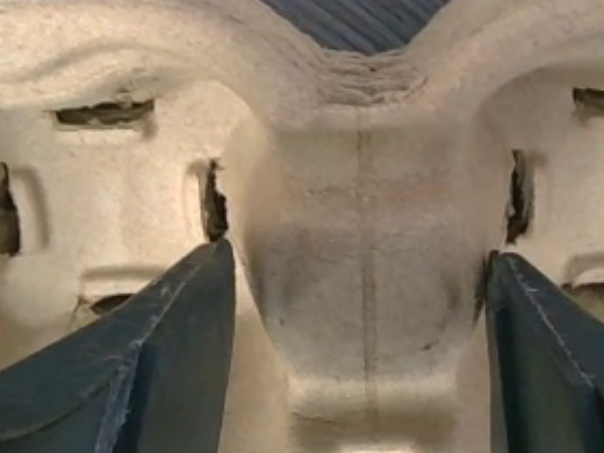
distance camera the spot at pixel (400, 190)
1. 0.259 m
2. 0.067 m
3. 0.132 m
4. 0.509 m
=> 3
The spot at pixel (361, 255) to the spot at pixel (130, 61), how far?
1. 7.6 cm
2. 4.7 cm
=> 2
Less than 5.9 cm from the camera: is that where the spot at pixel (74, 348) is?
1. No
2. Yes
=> 1
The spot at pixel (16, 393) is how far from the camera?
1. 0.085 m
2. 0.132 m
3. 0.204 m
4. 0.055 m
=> 1
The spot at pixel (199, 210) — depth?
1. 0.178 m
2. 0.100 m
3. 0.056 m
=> 1
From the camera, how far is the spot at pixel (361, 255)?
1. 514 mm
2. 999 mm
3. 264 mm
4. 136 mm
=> 4
